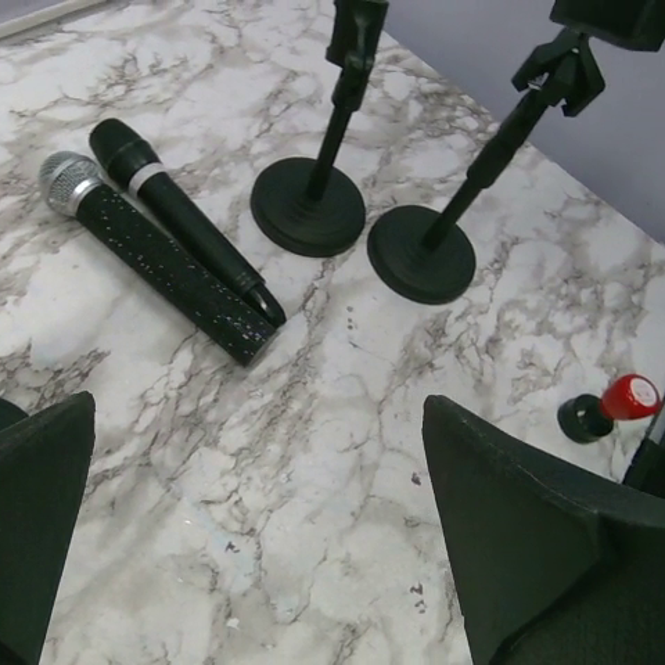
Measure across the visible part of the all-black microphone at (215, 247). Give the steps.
Actual span: about 22.9 cm
Edge pixels: (95, 127), (285, 316)
Apparent span = sqrt((285 - 95)^2 + (316 - 127)^2) = 268 px
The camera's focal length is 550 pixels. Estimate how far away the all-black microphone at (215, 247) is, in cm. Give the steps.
Distance = focal length * actual span / apparent span = 550 * 22.9 / 268 = 47.0 cm
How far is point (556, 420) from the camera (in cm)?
48.1
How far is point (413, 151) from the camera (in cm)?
60.5
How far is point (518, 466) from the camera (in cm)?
9.3
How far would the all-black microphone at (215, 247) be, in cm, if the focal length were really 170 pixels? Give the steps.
Distance = focal length * actual span / apparent span = 170 * 22.9 / 268 = 14.5 cm
